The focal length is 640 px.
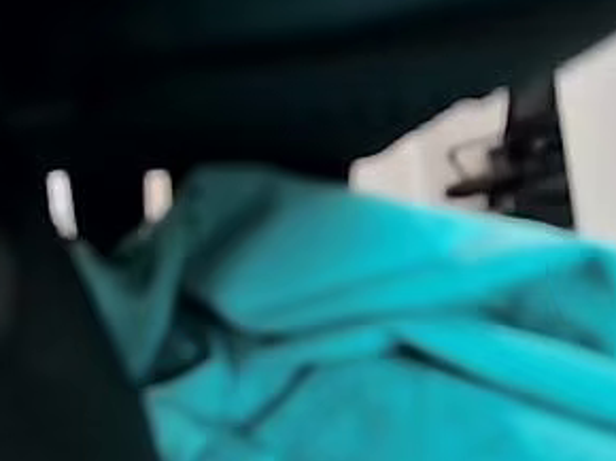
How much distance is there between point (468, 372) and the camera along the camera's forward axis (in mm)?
84

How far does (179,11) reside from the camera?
0.206 feet

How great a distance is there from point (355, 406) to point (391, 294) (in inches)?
0.60

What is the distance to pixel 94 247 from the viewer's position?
0.096 metres

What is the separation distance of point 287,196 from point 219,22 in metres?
0.027

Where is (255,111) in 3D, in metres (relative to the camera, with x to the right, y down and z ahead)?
(-0.006, -0.013, 0.076)

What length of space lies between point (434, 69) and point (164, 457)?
5.2 centimetres

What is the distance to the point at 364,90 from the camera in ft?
0.248

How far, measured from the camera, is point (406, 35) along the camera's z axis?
71 mm

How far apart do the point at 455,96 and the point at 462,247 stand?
19 millimetres

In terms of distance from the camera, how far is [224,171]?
0.085 metres

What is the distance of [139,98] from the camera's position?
71 mm

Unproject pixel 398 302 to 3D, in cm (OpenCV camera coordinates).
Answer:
(1.1, 0.9, 8.4)

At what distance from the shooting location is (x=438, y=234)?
8.8 cm

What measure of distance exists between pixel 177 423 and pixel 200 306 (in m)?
0.015

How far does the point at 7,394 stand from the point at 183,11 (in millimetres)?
39

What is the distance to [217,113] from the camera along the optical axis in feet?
0.246

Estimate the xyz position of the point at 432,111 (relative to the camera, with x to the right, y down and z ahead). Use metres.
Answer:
(0.014, -0.014, 0.083)
